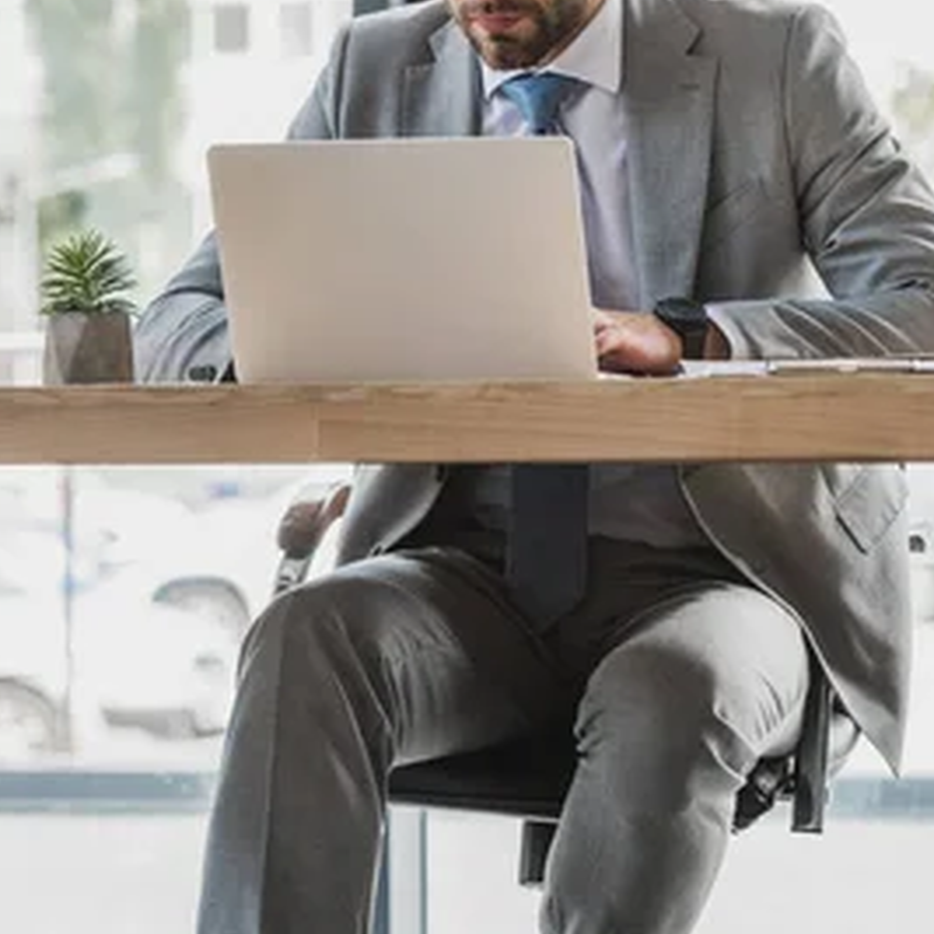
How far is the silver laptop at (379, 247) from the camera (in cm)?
232.8
